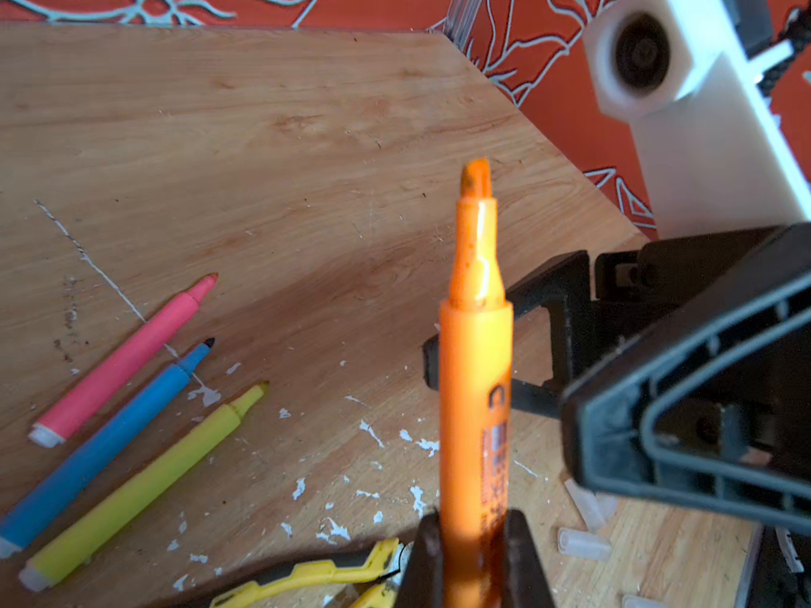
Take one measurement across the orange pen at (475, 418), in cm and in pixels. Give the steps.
Physical span ≈ 1.4 cm
Edges: (440, 418), (508, 419)
Apparent span = √((508 − 440)² + (419 − 418)²) = 68 px
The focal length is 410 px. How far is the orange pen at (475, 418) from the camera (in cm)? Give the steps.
Distance = focal length × physical span / apparent span = 410 × 1.4 / 68 = 8.4 cm
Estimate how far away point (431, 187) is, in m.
0.444
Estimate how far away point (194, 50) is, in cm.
41.0
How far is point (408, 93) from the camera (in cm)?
53.1
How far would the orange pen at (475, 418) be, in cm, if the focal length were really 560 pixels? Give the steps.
Distance = focal length × physical span / apparent span = 560 × 1.4 / 68 = 11.5 cm
